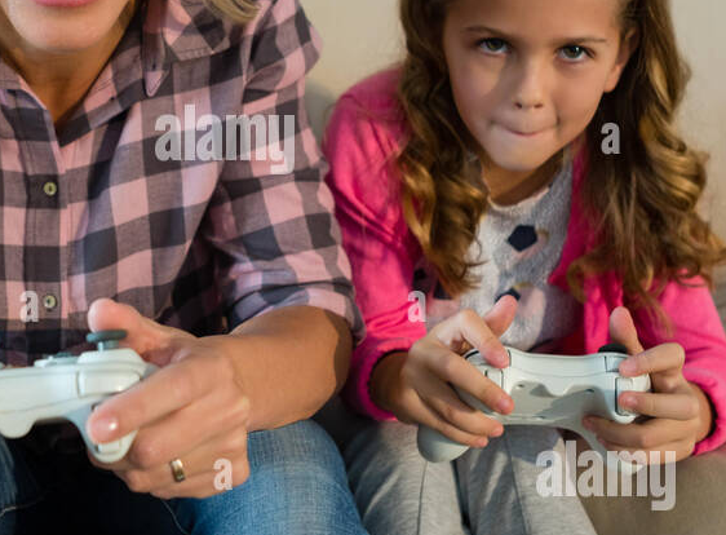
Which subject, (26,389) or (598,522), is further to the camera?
(598,522)

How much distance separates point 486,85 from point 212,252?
0.31m

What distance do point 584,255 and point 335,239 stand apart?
0.89 ft

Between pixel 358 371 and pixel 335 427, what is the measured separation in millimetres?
122

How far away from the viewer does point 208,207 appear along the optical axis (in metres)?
1.04

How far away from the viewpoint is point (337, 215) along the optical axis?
1.18 metres

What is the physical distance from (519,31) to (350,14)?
40cm

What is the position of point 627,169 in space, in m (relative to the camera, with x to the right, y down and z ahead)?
(0.27, -0.10, 1.18)

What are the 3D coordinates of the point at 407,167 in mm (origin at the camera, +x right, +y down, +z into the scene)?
(43, -100, 1131)

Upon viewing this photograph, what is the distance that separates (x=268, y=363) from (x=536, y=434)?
0.33m

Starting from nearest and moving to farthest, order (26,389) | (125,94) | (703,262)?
1. (26,389)
2. (125,94)
3. (703,262)

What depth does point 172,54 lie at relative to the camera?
0.97 meters

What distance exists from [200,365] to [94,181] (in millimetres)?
271

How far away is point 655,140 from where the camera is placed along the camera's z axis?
1.17m

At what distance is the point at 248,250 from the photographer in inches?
40.5

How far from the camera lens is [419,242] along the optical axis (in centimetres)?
116

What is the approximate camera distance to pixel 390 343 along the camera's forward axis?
1099mm

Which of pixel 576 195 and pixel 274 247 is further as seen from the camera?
pixel 576 195

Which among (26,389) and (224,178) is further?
(224,178)

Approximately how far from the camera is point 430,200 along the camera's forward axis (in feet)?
3.72

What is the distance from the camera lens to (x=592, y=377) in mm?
935

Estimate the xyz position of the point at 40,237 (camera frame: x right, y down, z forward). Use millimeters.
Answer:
(-280, -26, 957)

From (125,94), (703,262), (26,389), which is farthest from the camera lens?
(703,262)
